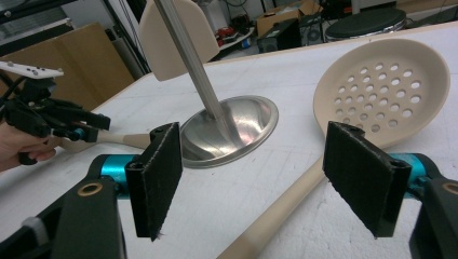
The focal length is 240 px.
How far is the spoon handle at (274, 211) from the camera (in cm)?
14.9
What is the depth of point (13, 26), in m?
2.023
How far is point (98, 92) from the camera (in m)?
1.938
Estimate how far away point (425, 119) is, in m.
0.164
